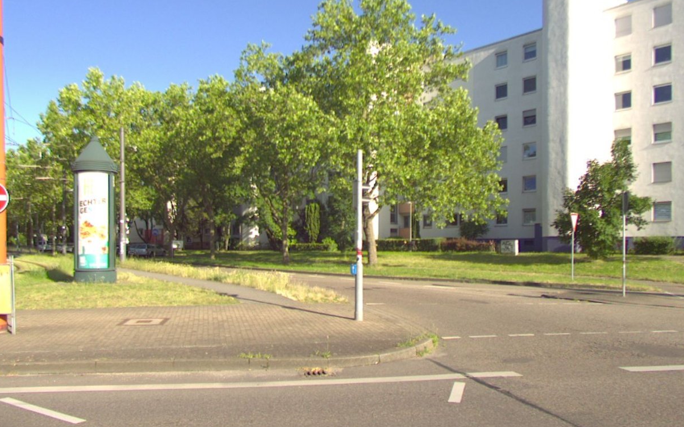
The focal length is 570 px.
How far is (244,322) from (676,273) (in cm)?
2437

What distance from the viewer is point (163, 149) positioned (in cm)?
3979

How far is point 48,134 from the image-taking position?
52.9m

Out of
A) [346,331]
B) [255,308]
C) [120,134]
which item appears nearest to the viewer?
[346,331]

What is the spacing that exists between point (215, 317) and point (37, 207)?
70009 millimetres

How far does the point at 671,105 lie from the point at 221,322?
1647 inches

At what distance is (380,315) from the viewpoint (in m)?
12.4

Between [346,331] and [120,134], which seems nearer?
[346,331]

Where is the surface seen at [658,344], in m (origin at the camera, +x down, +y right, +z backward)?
(1.97, 4.82, -9.03)

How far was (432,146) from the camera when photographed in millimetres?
32147

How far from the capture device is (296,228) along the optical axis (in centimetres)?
6785

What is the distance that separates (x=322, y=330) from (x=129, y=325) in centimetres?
379

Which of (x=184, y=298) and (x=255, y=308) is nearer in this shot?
(x=255, y=308)

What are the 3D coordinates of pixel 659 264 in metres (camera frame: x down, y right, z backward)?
(2.65, 16.38, -30.85)

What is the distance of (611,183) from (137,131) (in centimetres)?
3646

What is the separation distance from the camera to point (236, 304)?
13948 millimetres

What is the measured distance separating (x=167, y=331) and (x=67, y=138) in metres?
32.8

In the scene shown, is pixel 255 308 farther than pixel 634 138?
No

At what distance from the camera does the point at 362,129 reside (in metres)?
27.9

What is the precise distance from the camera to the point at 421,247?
169 ft

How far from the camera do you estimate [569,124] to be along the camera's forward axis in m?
43.6

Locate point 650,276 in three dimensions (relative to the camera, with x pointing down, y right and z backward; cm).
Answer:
(290, 1424, -2753)

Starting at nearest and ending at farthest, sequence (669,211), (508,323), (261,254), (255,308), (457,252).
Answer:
(508,323)
(255,308)
(669,211)
(457,252)
(261,254)
